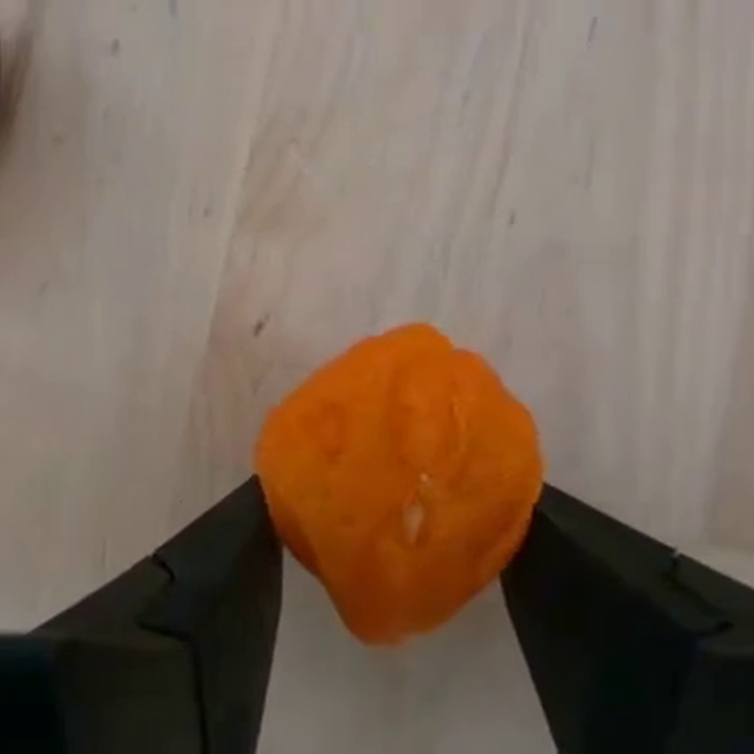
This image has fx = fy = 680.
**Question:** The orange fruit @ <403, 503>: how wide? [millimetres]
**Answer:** 36

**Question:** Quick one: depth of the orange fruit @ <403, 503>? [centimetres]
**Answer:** 8.3

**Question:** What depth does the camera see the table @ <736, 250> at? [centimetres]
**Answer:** 12.4

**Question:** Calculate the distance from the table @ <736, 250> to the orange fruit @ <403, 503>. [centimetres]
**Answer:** 8.8

